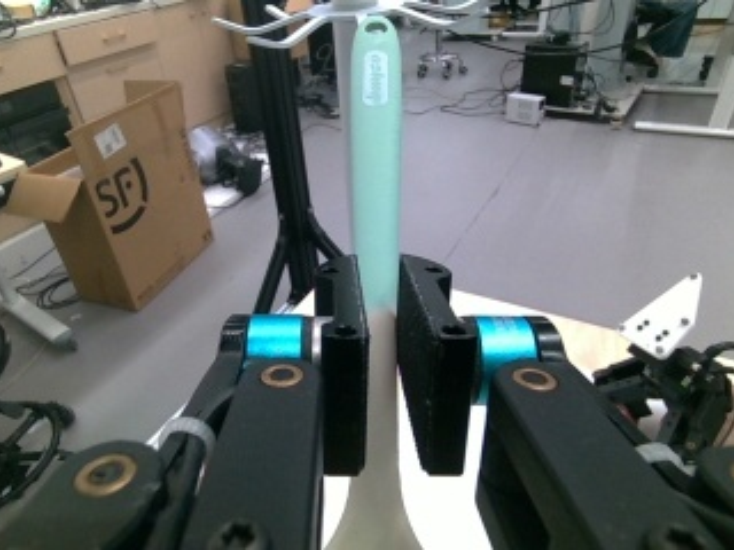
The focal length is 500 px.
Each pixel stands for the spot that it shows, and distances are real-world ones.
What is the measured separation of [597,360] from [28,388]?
1.557m

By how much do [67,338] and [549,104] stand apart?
2798 mm

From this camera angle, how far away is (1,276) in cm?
161.9

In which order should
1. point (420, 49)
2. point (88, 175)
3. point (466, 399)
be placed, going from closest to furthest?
point (466, 399), point (88, 175), point (420, 49)

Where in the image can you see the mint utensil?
[375,173]

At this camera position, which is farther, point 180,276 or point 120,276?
point 180,276

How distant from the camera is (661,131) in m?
2.772

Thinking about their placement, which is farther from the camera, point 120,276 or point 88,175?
point 120,276

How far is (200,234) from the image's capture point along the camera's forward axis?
2.007m

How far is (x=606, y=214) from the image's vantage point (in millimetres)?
2105

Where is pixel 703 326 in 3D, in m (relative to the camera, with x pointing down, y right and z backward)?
(0.153, 0.990, -1.541)

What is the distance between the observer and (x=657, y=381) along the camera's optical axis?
0.457 metres

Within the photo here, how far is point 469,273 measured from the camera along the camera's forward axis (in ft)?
5.943

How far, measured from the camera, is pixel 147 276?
1.751 metres

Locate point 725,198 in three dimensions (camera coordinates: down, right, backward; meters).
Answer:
(-0.318, 1.475, -2.155)

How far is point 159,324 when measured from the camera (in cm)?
165.7

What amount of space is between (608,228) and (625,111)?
1.211m

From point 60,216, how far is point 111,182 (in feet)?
0.635
